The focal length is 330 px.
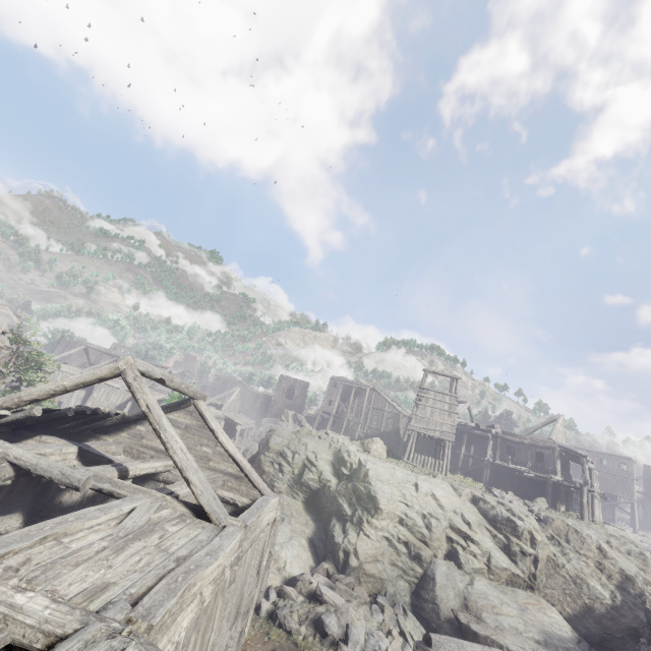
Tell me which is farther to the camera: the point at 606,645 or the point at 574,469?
the point at 574,469

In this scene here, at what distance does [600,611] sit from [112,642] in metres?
25.0

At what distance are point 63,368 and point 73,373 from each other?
4.68 feet

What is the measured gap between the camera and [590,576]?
18000 millimetres

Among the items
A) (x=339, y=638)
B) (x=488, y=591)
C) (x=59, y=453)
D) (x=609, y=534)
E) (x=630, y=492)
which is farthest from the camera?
(x=630, y=492)

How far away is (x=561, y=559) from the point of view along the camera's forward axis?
61.0ft

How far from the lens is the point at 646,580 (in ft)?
68.0

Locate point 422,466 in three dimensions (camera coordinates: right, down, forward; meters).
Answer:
(7.92, 11.48, 26.53)

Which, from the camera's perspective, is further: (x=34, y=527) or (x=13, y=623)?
(x=34, y=527)

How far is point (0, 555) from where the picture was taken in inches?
178

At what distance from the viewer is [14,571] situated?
13.6 ft

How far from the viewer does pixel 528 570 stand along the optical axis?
1812cm

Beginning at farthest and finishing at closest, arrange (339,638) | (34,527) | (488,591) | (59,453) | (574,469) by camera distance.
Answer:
(574,469) → (488,591) → (339,638) → (59,453) → (34,527)

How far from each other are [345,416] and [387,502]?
100ft

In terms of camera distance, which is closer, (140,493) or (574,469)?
(140,493)

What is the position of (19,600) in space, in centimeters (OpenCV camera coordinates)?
(-359, 323, 383)

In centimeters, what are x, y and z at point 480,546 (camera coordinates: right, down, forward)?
(841, 1199, 1764)

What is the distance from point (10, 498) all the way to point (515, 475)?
1324 inches

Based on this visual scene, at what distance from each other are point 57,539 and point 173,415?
843 cm

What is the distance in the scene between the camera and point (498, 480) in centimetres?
3055

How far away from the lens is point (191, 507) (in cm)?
850

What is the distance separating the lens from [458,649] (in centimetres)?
934

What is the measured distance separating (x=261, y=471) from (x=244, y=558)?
1394cm
